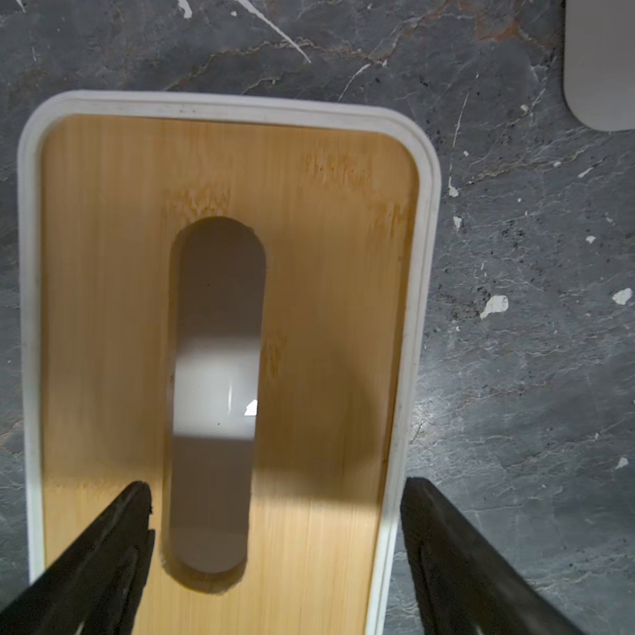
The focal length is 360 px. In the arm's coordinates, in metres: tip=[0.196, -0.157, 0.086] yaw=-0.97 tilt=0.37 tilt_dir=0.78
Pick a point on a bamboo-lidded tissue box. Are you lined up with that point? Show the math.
Bamboo-lidded tissue box: at (156, 289)
Spot straight below the gripper: (287, 404)
Gap right in the image ≈ -0.033 m
Gap up in the image ≈ 0.054 m
Image right, in the arm's axes = (cos(yaw), sin(yaw)) = (cos(-0.97), sin(-0.97)) = (0.565, -0.825)
Image up, in the arm's axes = (-sin(yaw), cos(yaw)) = (0.825, 0.565)
Move = gap right × image right + gap up × image up = -0.033 × (0.565, -0.825) + 0.054 × (0.825, 0.565) = (0.026, 0.058) m
Goal = tip + move = (0.196, -0.157) + (0.026, 0.058) = (0.222, -0.099) m
Distance to move = √(0.026² + 0.058²) = 0.064 m
Lined up (within 0.02 m)? 0.064 ≥ 0.02, so no
